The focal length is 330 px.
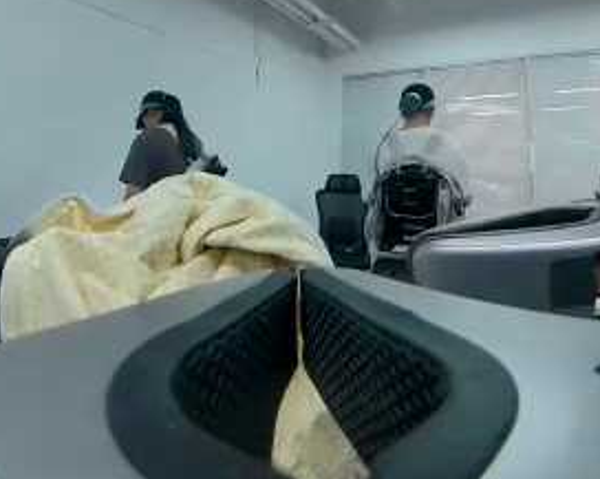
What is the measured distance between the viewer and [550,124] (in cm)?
266.3

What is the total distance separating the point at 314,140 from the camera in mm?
3661

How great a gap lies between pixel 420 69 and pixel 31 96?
352.9 centimetres

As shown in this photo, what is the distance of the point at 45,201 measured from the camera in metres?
1.644

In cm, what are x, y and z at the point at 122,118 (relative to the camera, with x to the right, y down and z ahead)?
(-116.4, -71.5, 190.0)

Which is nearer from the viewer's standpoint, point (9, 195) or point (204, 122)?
point (9, 195)

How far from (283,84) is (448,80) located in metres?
1.783

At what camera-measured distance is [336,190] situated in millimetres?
3022

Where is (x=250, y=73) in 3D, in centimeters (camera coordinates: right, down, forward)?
(-46.0, -147.6, 274.2)

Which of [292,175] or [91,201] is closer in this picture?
[91,201]

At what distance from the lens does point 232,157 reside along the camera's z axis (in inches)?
109.26

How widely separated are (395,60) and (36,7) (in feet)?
11.295

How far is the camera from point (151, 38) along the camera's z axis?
1.881m

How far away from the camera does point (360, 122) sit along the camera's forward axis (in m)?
3.682

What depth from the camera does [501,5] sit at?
256.0 centimetres

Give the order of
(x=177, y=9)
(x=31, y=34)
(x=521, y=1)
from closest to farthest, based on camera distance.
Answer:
(x=31, y=34) < (x=177, y=9) < (x=521, y=1)

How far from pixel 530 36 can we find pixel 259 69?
2801 millimetres
